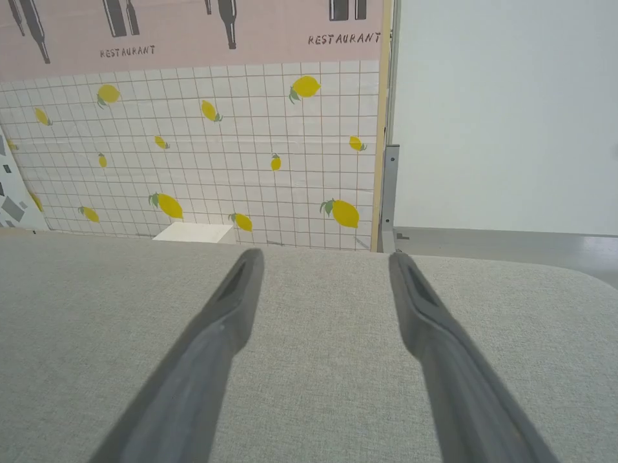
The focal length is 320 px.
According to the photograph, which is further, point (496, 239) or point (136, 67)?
point (496, 239)

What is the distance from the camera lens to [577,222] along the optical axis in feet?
3.345

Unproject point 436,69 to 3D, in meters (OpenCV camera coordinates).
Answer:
(0.367, -0.469, 0.904)

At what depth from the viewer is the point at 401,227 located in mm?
1148

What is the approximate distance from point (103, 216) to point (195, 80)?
646 mm

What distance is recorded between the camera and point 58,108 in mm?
996

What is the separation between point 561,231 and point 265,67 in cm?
107.4

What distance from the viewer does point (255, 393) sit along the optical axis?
0.868 ft

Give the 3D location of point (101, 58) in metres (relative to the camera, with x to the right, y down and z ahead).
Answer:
(-0.591, -0.494, 0.894)

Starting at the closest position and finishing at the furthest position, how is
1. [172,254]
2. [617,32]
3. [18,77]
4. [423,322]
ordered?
[423,322], [172,254], [617,32], [18,77]

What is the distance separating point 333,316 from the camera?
1.118ft

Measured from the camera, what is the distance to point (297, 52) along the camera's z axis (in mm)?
796

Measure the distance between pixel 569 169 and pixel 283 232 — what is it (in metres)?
0.915

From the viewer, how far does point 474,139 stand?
96.8 cm

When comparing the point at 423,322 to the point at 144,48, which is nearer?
the point at 423,322

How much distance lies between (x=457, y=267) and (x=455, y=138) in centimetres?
69.7

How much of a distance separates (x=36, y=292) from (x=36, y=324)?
0.255 feet

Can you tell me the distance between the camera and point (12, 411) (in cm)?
25.9

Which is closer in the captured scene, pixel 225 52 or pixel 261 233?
pixel 225 52

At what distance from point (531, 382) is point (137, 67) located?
1087 mm

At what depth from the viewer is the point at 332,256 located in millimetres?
467

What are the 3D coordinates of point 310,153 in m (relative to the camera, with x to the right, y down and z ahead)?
(0.006, -0.222, 0.908)

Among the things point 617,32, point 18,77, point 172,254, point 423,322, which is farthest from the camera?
point 18,77
